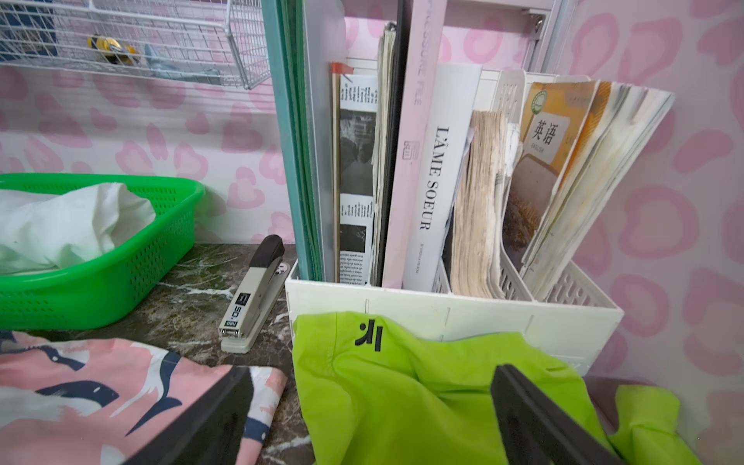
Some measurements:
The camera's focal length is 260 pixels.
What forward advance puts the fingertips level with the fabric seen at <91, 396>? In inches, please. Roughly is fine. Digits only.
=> 4
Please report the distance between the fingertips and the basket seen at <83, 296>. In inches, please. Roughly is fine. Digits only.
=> 14
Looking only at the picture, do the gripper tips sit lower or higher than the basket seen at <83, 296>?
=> lower
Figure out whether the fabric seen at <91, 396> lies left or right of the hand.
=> left
